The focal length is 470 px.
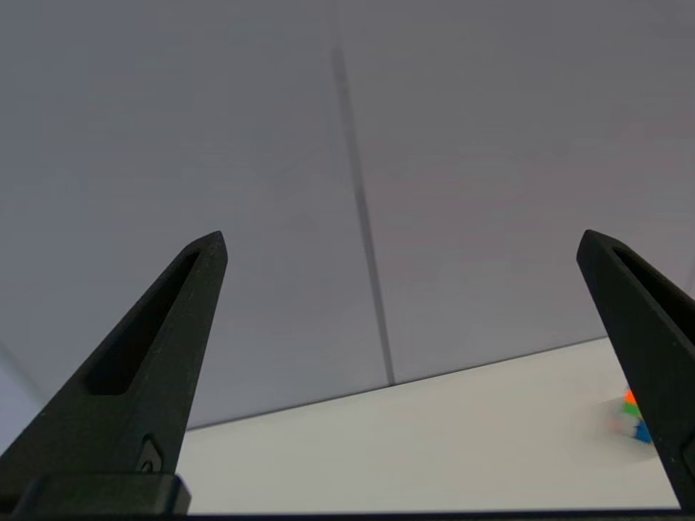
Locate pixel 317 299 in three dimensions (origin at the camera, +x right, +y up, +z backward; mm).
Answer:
(-32, -43, -519)

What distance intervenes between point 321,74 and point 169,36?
115 millimetres

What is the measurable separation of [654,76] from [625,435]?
383mm

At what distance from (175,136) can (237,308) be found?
0.637 ft

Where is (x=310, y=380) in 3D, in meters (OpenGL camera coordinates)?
(-0.046, -0.152, -0.595)

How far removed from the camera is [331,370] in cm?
58.9

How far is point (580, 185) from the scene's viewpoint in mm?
476

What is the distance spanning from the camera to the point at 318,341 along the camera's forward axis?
557 mm

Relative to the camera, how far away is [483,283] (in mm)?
537

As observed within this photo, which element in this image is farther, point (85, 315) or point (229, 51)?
point (85, 315)

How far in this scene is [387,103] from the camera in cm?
40.2

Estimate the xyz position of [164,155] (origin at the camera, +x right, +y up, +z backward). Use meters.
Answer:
(-0.155, 0.089, -0.407)

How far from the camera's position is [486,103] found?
413mm

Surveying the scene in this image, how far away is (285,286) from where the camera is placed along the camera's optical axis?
0.503 m

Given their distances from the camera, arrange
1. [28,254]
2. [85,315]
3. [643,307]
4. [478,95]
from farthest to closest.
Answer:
[85,315], [28,254], [478,95], [643,307]

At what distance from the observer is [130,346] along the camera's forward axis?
0.086 meters

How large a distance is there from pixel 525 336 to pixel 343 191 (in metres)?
0.331

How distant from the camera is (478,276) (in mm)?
530

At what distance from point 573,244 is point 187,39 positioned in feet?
1.439

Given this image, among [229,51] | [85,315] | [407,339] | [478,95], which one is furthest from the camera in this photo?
[407,339]

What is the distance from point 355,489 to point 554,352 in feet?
1.054

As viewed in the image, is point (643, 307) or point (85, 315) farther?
point (85, 315)
